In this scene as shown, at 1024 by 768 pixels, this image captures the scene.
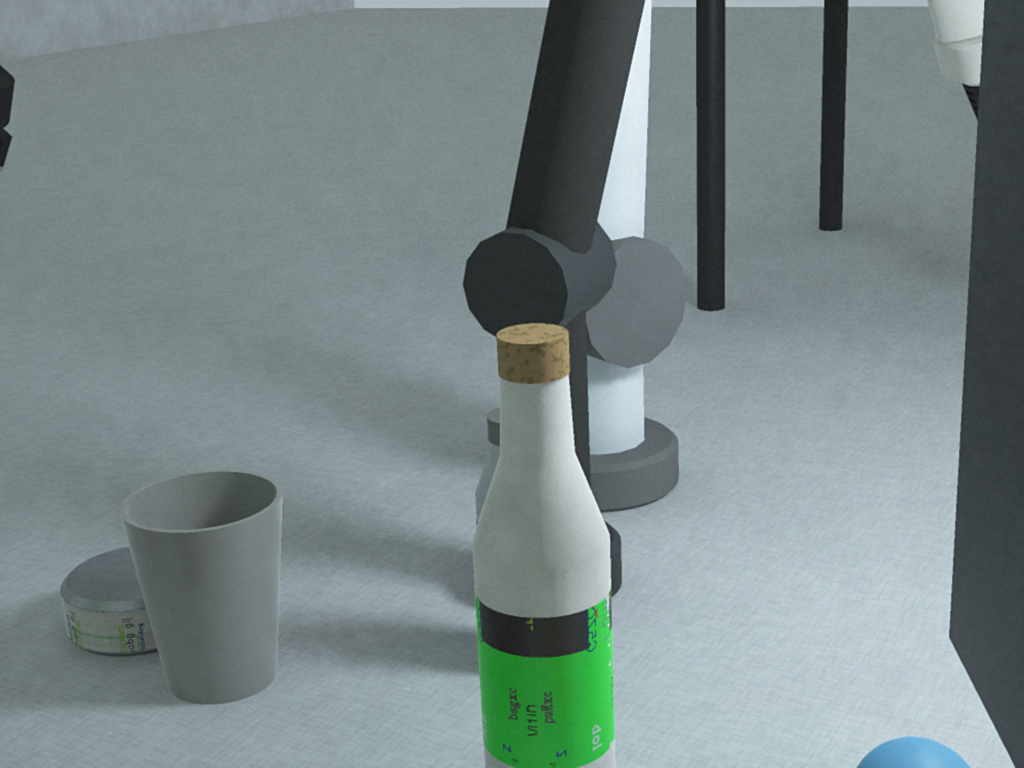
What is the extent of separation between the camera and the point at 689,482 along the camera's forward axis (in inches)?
41.51

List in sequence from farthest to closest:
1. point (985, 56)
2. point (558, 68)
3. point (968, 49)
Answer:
point (968, 49)
point (558, 68)
point (985, 56)

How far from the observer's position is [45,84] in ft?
12.146

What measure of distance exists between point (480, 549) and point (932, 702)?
281 millimetres

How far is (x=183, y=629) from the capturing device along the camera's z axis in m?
0.771

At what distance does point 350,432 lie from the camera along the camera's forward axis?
1184 millimetres

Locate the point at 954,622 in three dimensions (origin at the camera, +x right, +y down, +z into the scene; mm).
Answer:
(166, 90, 554)

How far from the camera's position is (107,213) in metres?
2.087

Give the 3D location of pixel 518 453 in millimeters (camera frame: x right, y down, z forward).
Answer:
(3, 29, 616)

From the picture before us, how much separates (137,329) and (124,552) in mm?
643

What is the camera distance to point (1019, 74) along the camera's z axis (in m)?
0.453

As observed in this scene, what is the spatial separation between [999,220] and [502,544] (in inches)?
9.70

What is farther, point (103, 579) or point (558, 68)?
point (103, 579)

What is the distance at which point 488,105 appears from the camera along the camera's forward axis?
9.771ft

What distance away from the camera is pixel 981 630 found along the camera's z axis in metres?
0.516

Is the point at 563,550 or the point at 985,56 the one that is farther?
the point at 563,550

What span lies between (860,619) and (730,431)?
317 millimetres
